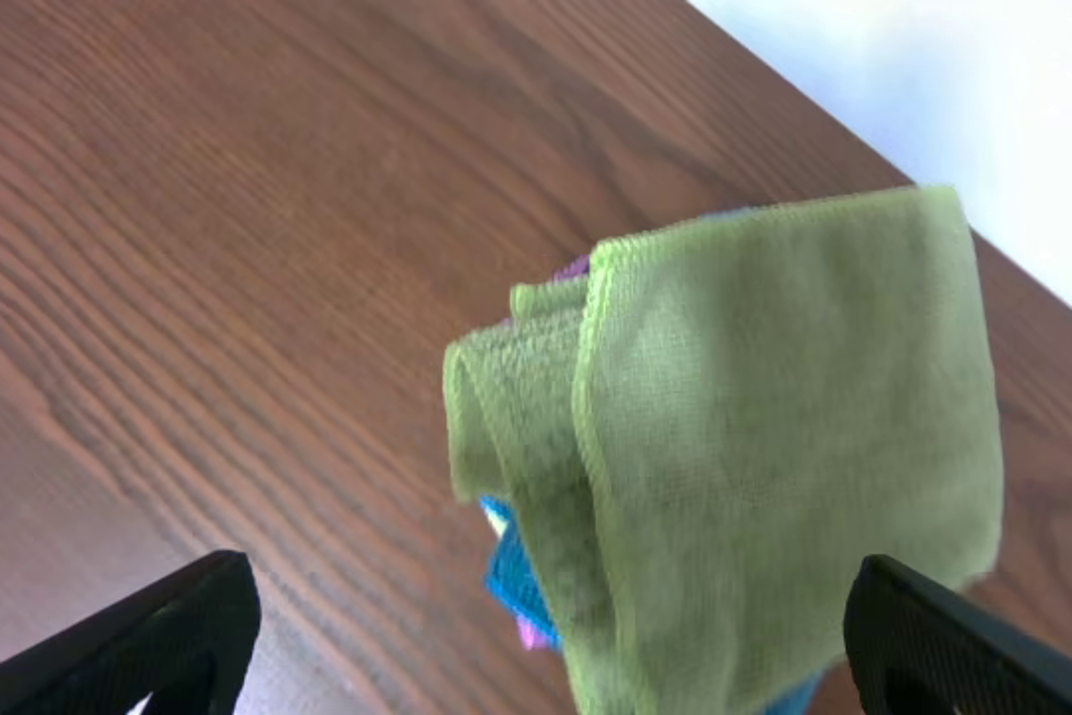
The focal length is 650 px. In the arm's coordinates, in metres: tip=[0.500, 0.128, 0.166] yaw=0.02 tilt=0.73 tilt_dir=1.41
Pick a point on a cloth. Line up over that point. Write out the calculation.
Cloth: at (733, 358)
Where the gripper would land: (475, 550)
Error right in the picture ≈ 0.054 m
Error up in the picture ≈ 0.050 m
Picture right, in the arm's axes = (cos(yaw), sin(yaw)) = (cos(0.02), sin(0.02)) = (1.000, 0.020)
Picture up, in the arm's axes = (-sin(yaw), cos(yaw)) = (-0.020, 1.000)
Move = error right × picture right + error up × picture up = 0.054 × (1.000, 0.020) + 0.050 × (-0.020, 1.000) = (0.053, 0.051) m
New position = tip + move = (0.500, 0.128) + (0.053, 0.051) = (0.553, 0.179) m
Length of the move = √(0.053² + 0.051²) = 0.074 m
Lined up already (within 0.02 m)? 0.074 ≥ 0.02, so no
